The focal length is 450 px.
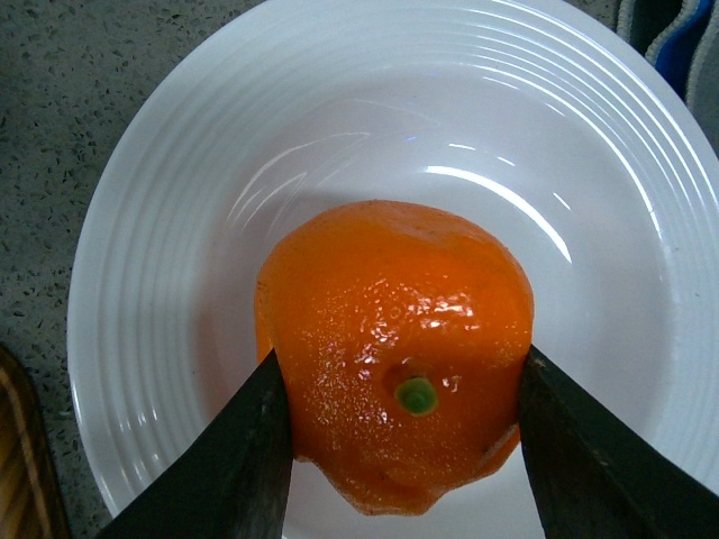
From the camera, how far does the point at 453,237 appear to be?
95 mm

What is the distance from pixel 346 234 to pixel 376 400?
34 mm

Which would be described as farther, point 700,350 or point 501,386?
point 700,350

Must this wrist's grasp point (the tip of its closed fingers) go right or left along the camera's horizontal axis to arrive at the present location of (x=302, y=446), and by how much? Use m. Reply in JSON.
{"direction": "left", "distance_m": 0.021}

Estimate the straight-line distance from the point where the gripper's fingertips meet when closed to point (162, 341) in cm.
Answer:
6.5

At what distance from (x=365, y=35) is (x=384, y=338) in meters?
0.101

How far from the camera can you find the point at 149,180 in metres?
0.119

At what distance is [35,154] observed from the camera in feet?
0.473

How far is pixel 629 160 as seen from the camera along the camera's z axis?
0.156 meters

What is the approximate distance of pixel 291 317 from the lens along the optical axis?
0.283 feet

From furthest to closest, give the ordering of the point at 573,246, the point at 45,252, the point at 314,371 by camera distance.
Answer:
the point at 573,246 → the point at 45,252 → the point at 314,371

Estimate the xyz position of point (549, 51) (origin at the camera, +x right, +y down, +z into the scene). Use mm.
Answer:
(64, -75, 148)

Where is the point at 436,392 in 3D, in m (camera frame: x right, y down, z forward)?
(0.015, 0.022, 0.085)

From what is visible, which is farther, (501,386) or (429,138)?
(429,138)

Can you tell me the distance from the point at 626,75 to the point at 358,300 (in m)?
0.136

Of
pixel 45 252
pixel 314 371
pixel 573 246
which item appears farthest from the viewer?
pixel 573 246

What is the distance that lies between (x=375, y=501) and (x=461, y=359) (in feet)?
0.107

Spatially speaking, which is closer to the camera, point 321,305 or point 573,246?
point 321,305

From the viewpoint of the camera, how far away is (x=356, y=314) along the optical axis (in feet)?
0.273

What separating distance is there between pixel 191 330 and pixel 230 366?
0.017 m

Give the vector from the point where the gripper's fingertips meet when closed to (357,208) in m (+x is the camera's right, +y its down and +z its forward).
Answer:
(-0.010, -0.034, 0.001)

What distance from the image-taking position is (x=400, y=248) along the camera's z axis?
8.8 cm

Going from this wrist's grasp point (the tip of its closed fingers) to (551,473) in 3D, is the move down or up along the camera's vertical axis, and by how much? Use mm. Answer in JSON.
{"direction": "down", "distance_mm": 18}

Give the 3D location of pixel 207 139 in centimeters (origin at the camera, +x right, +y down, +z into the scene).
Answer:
(-4.2, -3.8, 12.4)

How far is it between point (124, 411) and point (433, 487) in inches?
3.11

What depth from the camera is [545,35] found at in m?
0.147

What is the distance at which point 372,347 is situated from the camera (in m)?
0.083
